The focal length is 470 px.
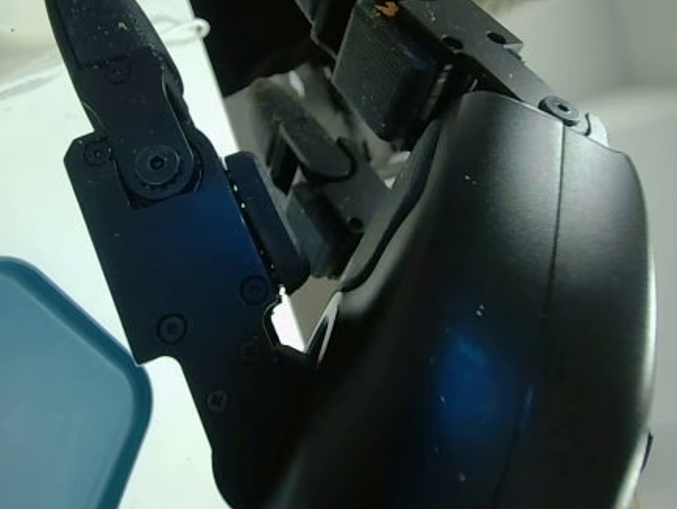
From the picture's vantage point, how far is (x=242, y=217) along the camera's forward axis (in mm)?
76

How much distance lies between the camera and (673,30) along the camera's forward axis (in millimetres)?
2580

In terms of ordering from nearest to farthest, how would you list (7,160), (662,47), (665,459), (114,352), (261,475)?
(261,475)
(7,160)
(114,352)
(662,47)
(665,459)

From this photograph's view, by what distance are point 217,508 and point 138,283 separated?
41.1 cm

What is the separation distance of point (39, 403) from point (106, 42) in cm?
26.2

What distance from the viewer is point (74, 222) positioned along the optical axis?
0.314m

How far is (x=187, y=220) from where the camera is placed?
7.4 cm

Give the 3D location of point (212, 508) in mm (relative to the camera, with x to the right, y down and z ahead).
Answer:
(-105, 209, 411)

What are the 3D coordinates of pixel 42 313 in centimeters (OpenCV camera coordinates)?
(-17.8, 3.5, 28.0)

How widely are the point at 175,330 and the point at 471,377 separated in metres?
0.042

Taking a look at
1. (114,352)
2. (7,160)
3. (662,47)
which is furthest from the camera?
(662,47)

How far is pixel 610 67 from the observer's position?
2.766 m

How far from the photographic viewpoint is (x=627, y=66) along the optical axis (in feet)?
8.959

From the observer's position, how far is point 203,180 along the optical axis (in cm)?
7.5

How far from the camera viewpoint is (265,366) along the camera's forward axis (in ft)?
0.232

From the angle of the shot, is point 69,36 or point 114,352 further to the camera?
point 114,352

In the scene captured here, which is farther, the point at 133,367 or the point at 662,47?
the point at 662,47

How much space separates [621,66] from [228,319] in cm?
336.3

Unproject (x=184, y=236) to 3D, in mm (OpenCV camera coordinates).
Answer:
(-24, -3, 73)

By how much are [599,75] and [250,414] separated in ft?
11.012

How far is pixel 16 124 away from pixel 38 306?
0.380ft

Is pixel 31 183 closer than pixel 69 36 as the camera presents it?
No

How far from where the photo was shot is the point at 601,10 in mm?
2682
